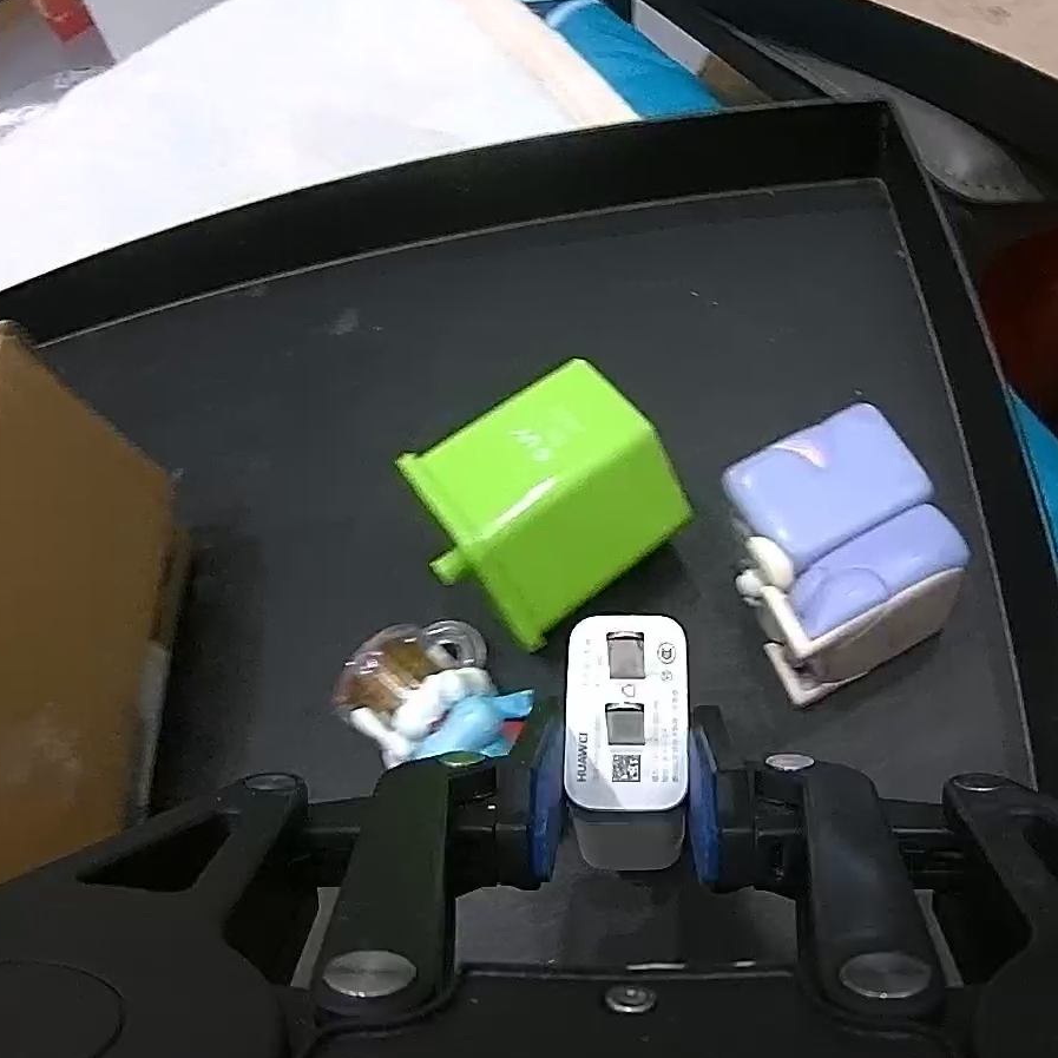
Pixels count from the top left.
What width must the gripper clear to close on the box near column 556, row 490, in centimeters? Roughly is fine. I'd estimate 6 centimeters.
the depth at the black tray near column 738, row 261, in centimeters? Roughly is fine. The black tray near column 738, row 261 sits about 27 centimeters away.
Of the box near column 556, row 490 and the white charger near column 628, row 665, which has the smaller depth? The white charger, I think.
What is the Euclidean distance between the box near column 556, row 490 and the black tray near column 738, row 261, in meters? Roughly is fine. Straight line: 0.12 meters.
